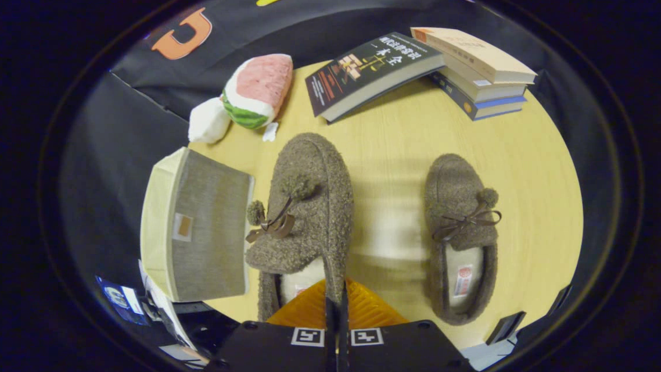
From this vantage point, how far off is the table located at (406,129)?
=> 29.0cm
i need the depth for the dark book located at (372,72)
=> 26.3cm
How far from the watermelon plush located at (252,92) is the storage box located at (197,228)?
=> 31.4cm
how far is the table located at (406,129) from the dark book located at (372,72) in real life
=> 13.5cm
